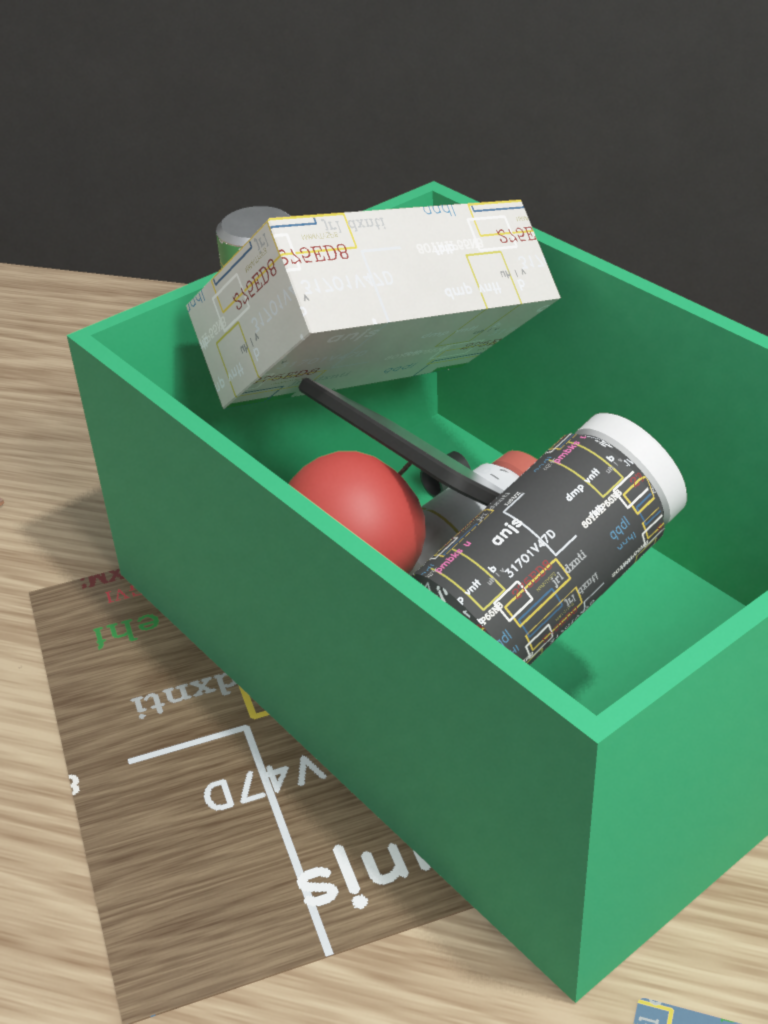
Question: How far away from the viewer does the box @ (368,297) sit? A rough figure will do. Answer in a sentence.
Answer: The z-distance from the camera to the box @ (368,297) is 659 millimetres.

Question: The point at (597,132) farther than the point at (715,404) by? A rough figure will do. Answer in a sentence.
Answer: The depth of the point at (597,132) exceeds that of the point at (715,404) by 408 millimetres.

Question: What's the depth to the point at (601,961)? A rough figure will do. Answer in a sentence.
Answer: The picture puts the point at (601,961) at a depth of 574 millimetres.

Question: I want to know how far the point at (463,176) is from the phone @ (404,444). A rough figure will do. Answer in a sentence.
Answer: The estimated distance from the phone @ (404,444) to the point at (463,176) is 612 millimetres.

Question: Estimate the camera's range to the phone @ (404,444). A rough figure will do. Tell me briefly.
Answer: The phone @ (404,444) appears at a camera distance of 627 millimetres.

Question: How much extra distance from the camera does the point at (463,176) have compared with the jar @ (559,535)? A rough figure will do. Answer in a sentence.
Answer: The extra depth of the point at (463,176) over the jar @ (559,535) is 606 millimetres.

